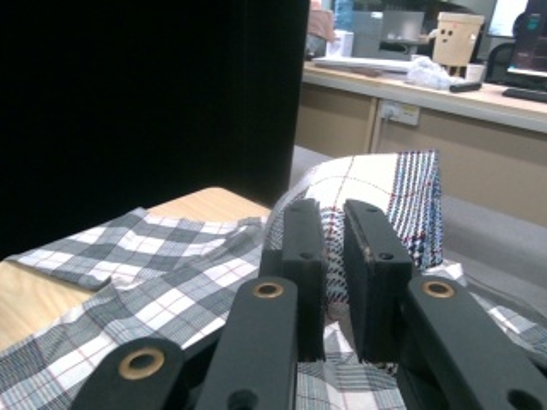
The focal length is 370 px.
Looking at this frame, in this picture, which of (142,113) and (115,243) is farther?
(142,113)

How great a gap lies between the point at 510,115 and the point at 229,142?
45.18 inches

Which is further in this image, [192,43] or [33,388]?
[192,43]

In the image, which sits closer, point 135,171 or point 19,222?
point 19,222

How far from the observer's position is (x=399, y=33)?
5.048 meters

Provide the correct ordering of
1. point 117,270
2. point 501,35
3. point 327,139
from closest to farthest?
point 117,270, point 327,139, point 501,35

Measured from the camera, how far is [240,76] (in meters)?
1.559

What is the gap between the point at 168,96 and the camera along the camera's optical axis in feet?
4.605

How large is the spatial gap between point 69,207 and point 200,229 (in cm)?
85.0

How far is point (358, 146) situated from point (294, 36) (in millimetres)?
628

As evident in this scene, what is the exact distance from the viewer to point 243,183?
1788mm

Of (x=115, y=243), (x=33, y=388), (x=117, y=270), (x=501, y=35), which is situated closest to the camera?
(x=33, y=388)

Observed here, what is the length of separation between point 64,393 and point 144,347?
0.343m

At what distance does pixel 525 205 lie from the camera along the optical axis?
1.381 m

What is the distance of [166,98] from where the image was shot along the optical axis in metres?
1.402

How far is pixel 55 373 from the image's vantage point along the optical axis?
1.134 feet

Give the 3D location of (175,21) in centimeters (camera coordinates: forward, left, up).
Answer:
(134.0, 34.7, 65.4)

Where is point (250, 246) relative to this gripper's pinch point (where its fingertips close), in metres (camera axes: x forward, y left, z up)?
(0.424, 0.048, -0.053)

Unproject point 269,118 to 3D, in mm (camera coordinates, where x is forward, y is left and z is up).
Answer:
(1582, 16, 366)

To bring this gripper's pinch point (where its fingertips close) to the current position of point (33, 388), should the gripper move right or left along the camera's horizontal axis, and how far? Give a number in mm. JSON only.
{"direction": "left", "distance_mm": 223}

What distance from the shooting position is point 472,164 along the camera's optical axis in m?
1.465

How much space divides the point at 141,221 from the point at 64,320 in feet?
0.690

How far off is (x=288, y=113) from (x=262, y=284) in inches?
59.60

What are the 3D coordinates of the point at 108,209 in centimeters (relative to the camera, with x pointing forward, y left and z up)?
(133.8, 57.6, -1.5)

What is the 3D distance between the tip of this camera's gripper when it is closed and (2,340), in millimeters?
412

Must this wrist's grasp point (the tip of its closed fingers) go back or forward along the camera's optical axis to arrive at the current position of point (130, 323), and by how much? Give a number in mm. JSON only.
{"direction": "forward", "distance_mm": 285}

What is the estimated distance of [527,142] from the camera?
130.8cm
